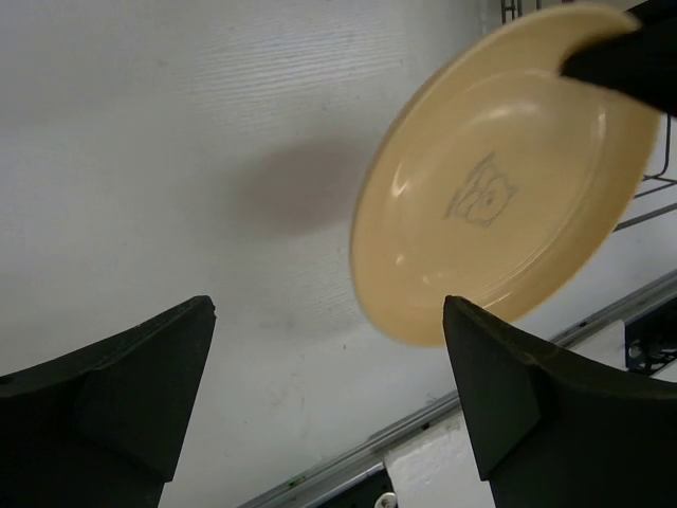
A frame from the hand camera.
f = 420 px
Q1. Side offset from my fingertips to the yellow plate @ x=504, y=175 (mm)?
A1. right by 101 mm

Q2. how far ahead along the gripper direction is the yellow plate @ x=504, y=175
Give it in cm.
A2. 10.7 cm

